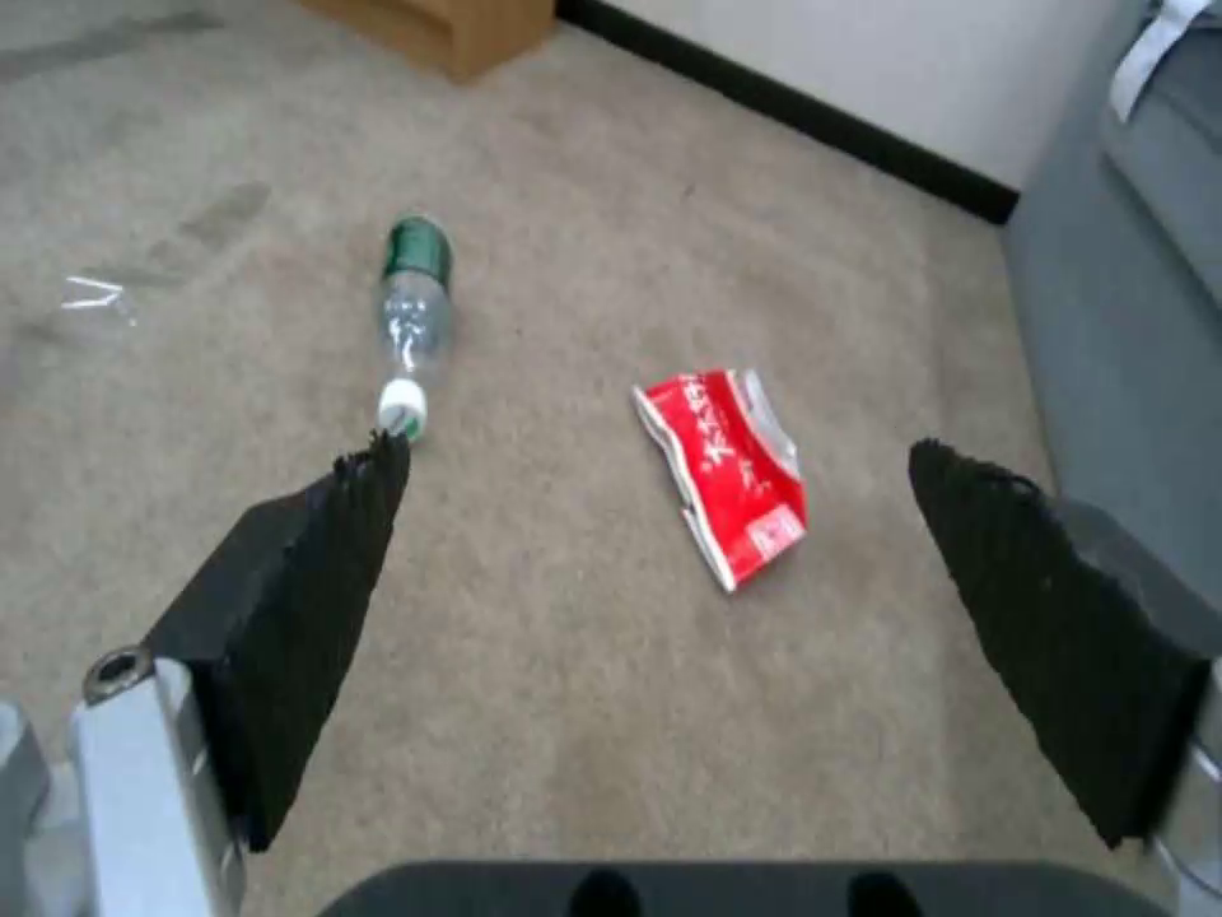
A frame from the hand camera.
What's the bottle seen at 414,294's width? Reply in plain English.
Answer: To fit around the bottle seen at 414,294, the fingers should spread 5.4 centimeters.
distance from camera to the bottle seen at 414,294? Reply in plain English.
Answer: The camera's distance to the bottle seen at 414,294 comes out to 45.3 centimeters.
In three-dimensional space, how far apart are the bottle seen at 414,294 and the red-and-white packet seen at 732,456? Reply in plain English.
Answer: Measured point to point, the bottle seen at 414,294 and the red-and-white packet seen at 732,456 are 25.5 centimeters apart.
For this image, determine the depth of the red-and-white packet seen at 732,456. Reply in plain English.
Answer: The scene depth at the red-and-white packet seen at 732,456 is 48.0 centimeters.
